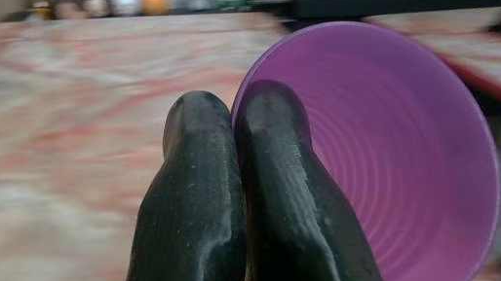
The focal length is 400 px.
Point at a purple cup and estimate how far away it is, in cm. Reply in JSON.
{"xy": [402, 138], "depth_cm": 12.4}
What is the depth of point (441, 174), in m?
0.113
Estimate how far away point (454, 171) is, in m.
0.109
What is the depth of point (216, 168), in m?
0.066
